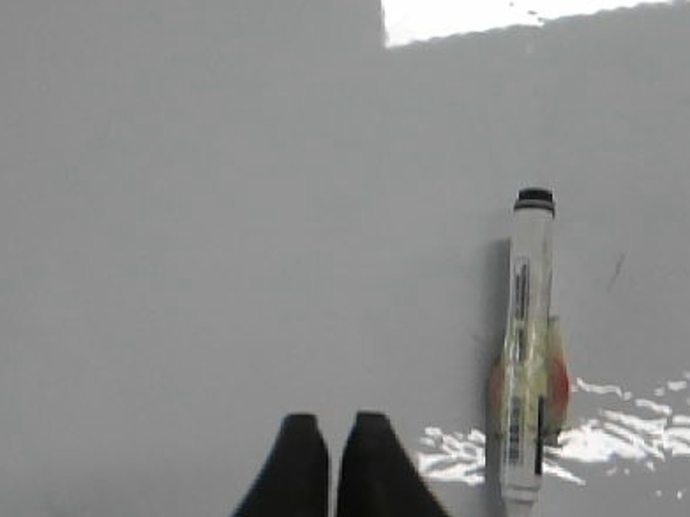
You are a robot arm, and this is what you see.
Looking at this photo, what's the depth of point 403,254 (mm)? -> 353
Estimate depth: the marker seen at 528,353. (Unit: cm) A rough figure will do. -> 32
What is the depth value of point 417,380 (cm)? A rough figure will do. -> 34
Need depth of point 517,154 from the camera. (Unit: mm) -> 362
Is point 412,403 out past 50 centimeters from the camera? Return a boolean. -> false
